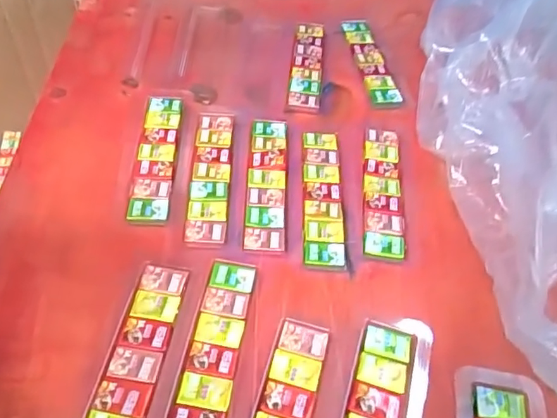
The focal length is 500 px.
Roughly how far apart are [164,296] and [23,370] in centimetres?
7.9

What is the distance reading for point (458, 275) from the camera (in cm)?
31.7

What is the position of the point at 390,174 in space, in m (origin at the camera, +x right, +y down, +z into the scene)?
(0.082, -0.025, 0.366)

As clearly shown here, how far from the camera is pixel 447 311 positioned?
29.9cm

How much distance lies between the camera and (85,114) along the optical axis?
0.395m

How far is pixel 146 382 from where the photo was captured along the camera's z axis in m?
0.255

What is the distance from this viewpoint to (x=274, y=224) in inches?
12.87

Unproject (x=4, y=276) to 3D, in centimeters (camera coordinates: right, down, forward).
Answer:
(-16.3, 4.0, 29.8)

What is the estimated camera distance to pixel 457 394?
263mm

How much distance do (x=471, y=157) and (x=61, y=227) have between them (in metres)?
0.270

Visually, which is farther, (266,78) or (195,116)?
(266,78)

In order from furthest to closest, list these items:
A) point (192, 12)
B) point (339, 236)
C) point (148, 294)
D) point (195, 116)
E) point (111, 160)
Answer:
point (192, 12), point (195, 116), point (111, 160), point (339, 236), point (148, 294)

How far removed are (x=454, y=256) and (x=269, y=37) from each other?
28.7cm

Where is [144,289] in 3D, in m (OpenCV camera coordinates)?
(-0.077, 0.046, 0.288)

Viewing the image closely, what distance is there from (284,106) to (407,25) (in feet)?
0.696

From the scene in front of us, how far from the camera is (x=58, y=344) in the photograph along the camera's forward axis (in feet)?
0.891

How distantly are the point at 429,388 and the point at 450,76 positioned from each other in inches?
9.38

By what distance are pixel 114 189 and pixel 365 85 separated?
9.13 inches

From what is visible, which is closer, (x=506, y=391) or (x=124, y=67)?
(x=506, y=391)

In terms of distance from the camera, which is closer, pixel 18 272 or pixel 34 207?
pixel 18 272

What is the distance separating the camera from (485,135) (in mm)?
330

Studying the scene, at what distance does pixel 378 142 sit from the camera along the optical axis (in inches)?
15.34

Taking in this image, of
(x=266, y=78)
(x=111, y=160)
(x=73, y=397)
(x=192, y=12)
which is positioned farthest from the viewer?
(x=192, y=12)
